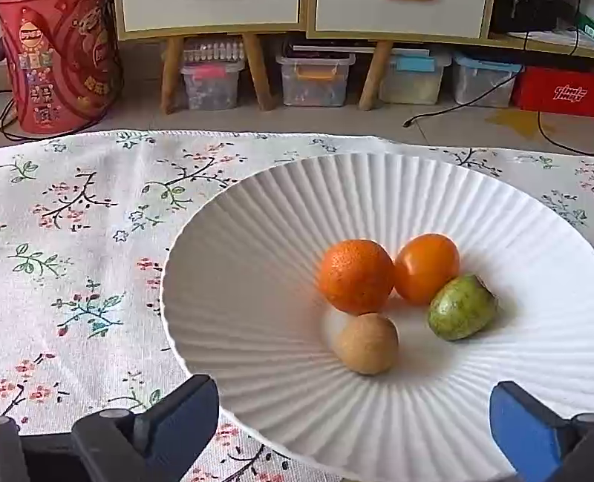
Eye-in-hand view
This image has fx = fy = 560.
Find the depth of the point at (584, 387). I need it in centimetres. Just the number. 19.6
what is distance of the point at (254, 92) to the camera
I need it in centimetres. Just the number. 124.2
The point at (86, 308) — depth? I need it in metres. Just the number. 0.272
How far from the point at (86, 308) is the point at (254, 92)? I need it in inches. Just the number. 41.0
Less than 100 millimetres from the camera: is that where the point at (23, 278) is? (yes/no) no
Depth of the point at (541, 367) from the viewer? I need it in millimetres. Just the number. 220
